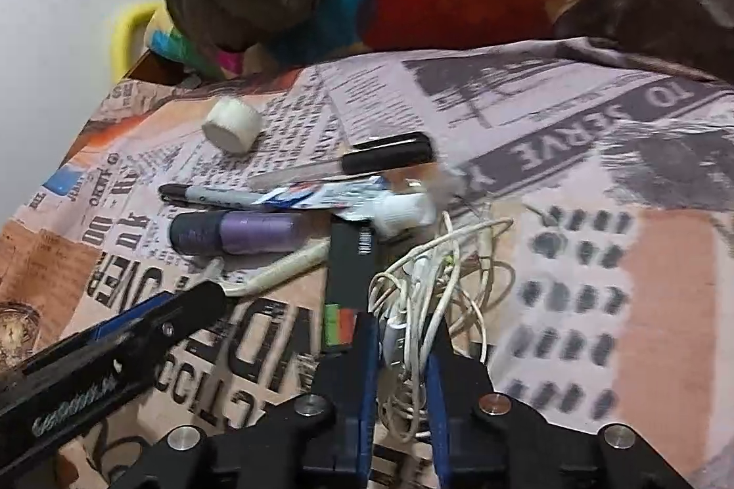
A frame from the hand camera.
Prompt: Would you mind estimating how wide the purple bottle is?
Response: 2.2 centimeters

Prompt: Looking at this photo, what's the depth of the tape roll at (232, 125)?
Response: 24.0 centimeters

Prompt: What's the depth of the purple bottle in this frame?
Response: 20.3 centimeters

